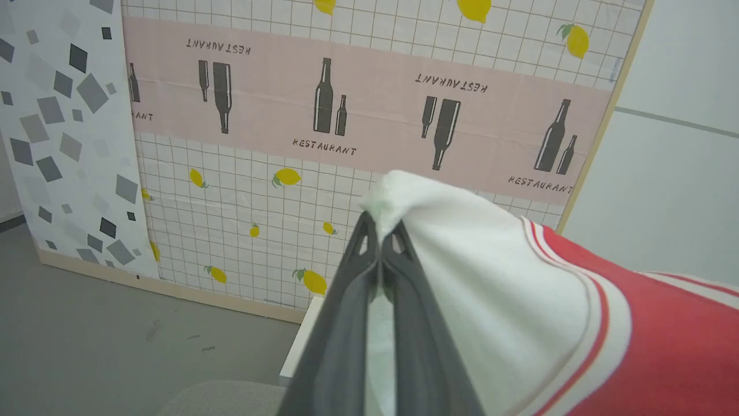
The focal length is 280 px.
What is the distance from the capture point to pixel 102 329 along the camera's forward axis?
2.851 ft

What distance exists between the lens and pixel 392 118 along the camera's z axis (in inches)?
28.45

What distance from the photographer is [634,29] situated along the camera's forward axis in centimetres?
61.3

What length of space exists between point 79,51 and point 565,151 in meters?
1.328

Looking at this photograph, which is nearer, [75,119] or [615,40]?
[615,40]

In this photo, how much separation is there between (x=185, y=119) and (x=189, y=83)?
10.0 cm

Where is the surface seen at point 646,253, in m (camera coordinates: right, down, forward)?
(1.014, 0.213, 0.983)

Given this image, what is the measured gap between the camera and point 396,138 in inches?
29.10

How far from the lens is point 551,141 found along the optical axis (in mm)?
711

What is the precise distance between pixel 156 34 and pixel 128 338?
0.914 m

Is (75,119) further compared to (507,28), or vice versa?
(75,119)

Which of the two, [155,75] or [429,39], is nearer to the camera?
[429,39]

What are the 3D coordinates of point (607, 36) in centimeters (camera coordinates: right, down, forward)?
(55.1, -36.8, 62.2)

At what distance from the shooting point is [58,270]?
1043 mm

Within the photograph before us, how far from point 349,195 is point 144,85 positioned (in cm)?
62.9

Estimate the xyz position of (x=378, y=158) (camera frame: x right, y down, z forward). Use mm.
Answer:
(25, -103, 762)

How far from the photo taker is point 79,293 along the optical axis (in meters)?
0.971

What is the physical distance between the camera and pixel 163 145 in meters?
0.800

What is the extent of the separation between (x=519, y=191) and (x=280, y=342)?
0.885 meters

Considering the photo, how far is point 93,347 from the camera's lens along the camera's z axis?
811mm

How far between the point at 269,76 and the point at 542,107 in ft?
2.249

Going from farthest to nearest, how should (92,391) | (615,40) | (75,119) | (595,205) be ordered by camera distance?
(595,205) → (75,119) → (92,391) → (615,40)

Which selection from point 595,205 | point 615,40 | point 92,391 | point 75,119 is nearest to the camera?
point 615,40
